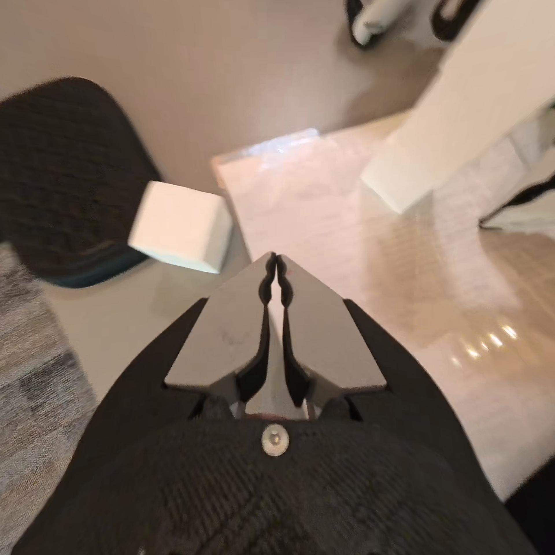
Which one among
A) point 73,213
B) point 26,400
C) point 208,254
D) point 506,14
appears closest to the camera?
point 506,14

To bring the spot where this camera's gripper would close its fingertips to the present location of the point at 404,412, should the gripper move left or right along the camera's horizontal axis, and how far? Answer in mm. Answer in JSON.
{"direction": "right", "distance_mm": 32}

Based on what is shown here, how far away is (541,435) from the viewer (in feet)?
0.554

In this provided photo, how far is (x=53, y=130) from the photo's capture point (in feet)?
0.643

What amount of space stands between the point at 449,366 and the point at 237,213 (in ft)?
0.708

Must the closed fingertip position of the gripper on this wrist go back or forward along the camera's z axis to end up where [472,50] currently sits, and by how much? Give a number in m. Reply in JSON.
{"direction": "back", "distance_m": 0.044}

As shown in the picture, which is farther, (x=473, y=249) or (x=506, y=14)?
(x=473, y=249)

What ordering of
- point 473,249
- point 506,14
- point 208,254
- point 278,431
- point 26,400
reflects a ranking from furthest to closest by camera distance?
point 26,400
point 473,249
point 208,254
point 506,14
point 278,431

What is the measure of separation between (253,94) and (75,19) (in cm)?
19.9

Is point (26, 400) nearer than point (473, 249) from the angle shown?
No

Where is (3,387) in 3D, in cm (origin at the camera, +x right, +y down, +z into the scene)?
(-105.5, 42.3, 89.5)

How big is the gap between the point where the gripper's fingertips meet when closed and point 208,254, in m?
0.050

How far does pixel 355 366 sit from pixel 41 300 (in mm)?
1331

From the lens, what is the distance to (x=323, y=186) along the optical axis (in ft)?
0.718

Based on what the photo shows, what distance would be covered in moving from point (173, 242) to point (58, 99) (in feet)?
0.607

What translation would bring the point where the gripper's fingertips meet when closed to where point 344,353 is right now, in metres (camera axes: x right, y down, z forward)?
(0.021, 0.039, -0.079)

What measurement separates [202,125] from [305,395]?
0.252 metres

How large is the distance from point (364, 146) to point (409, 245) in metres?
0.106

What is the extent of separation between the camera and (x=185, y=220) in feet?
0.515

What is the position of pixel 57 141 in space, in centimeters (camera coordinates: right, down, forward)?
(-18.4, -11.4, 19.4)

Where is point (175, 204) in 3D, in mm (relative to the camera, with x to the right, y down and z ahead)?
(-70, -49, 159)

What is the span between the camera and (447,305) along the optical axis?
0.196m

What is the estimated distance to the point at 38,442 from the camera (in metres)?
0.867

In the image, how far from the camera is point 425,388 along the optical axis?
64 millimetres

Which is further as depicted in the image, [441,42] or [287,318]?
[441,42]

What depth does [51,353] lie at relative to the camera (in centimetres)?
92.2

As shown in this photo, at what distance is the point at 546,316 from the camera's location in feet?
0.623
